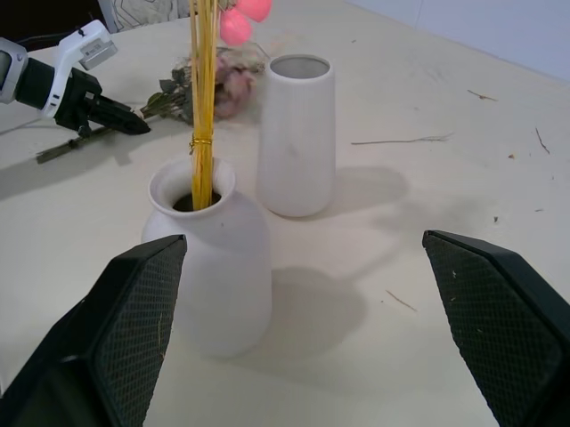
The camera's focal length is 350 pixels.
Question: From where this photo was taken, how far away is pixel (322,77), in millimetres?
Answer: about 263 millimetres

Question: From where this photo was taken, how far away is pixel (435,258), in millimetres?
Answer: about 97 millimetres

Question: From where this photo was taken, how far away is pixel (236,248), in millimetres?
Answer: about 189 millimetres

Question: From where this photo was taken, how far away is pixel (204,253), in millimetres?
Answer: about 181 millimetres

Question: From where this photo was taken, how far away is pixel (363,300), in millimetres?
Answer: about 280 millimetres

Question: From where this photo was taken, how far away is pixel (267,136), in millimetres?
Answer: about 300 millimetres

